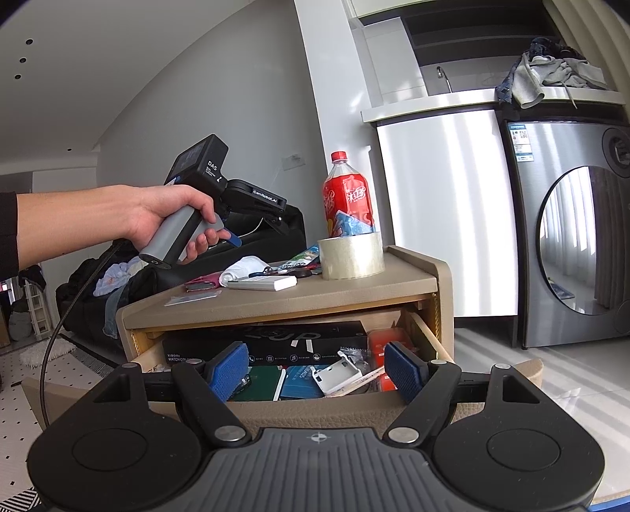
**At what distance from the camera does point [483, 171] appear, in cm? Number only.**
82.8

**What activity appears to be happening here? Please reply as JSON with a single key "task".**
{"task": "using handheld grippers at an open drawer full of items"}

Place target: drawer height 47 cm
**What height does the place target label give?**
The label gives a height of 47 cm.

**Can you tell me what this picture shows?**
A hand holds a handheld gripper device near a small cabinet with an open, cluttered drawer, while a black gripper with blue tips reaches in from the foreground and a washing machine stands at the right.

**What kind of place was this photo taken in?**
Inside a home, near a washing machine

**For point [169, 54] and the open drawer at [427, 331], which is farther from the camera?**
point [169, 54]

